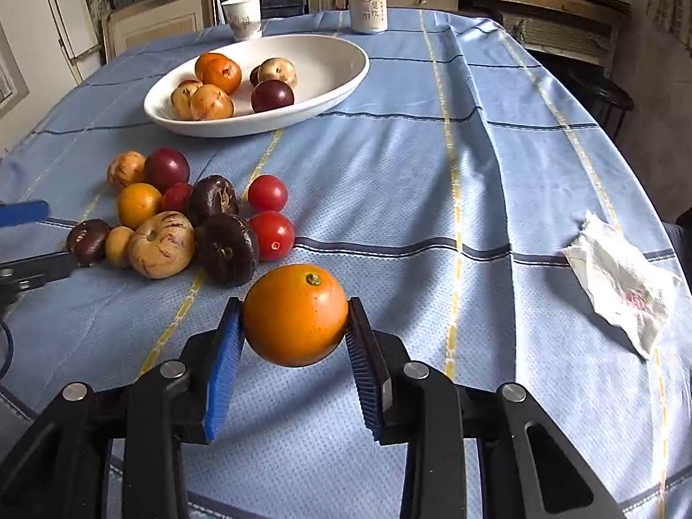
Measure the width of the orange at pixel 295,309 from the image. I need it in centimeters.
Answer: 3.5
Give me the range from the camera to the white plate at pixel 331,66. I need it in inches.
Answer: 14.8
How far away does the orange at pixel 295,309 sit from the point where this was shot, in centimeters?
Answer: 10.2
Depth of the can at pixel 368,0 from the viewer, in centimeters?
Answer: 44.9
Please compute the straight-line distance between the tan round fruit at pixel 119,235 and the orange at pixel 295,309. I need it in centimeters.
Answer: 16.1
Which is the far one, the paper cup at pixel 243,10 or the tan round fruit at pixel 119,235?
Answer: paper cup
